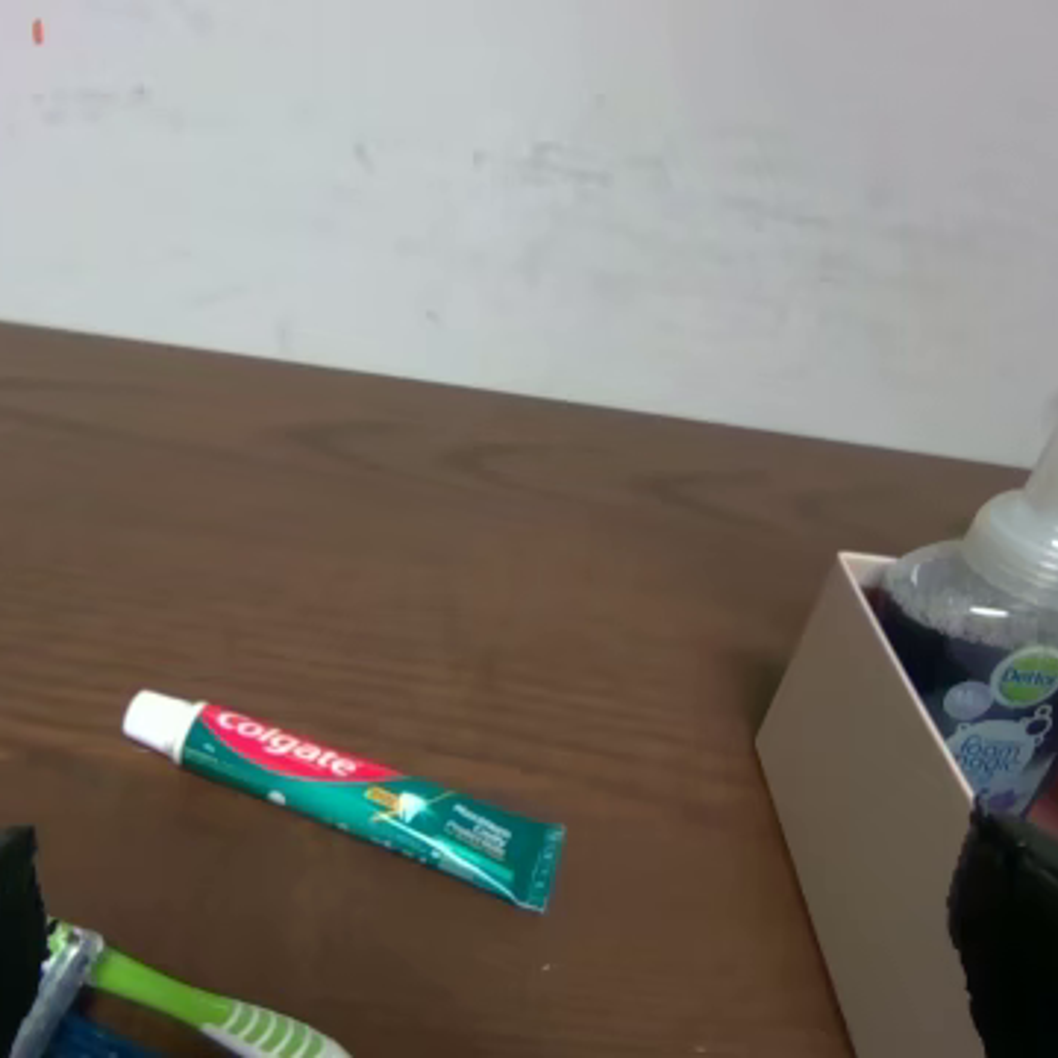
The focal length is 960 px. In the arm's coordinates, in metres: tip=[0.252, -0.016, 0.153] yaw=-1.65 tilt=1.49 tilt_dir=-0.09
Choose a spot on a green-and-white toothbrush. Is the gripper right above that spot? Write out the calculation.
Green-and-white toothbrush: at (195, 1009)
Going straight down, the gripper lands: below the picture
Offset right in the picture ≈ -0.039 m
Offset up in the picture ≈ 0.075 m
Picture right, in the arm's axes = (cos(yaw), sin(yaw)) = (cos(-1.65), sin(-1.65)) = (-0.079, -0.997)
Picture up, in the arm's axes = (-sin(yaw), cos(yaw)) = (0.997, -0.079)
Move = offset right × picture right + offset up × picture up = -0.039 × (-0.079, -0.997) + 0.075 × (0.997, -0.079) = (0.078, 0.033) m
New position = tip + move = (0.252, -0.016) + (0.078, 0.033) = (0.330, 0.017) m
Length of the move = √(0.078² + 0.033²) = 0.085 m
Lined up (within 0.02 m)? 0.085 ≥ 0.02, so no
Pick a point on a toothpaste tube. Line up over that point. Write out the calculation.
Toothpaste tube: at (386, 806)
Going straight down, the gripper lands: below the picture
Offset right in the picture ≈ 0.002 m
Offset up in the picture ≈ 0.144 m
Picture right, in the arm's axes = (cos(yaw), sin(yaw)) = (cos(-1.65), sin(-1.65)) = (-0.079, -0.997)
Picture up, in the arm's axes = (-sin(yaw), cos(yaw)) = (0.997, -0.079)
Move = offset right × picture right + offset up × picture up = 0.002 × (-0.079, -0.997) + 0.144 × (0.997, -0.079) = (0.143, -0.013) m
New position = tip + move = (0.252, -0.016) + (0.143, -0.013) = (0.395, -0.029) m
Length of the move = √(0.143² + (-0.013)²) = 0.144 m
Lined up before the move (within 0.02 m)? 0.144 ≥ 0.02, so no
